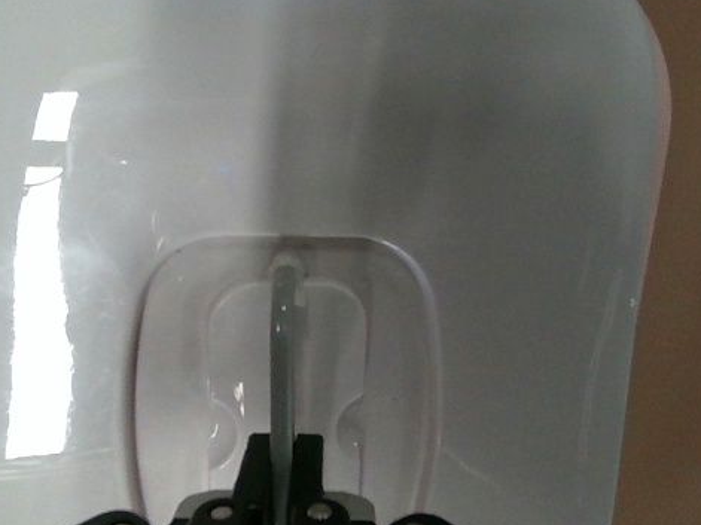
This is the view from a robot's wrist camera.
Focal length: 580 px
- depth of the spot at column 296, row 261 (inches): 8
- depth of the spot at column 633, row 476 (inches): 15
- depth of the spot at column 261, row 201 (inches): 8
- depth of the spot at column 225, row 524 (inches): 4
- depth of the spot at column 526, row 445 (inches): 9
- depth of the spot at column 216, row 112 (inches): 7
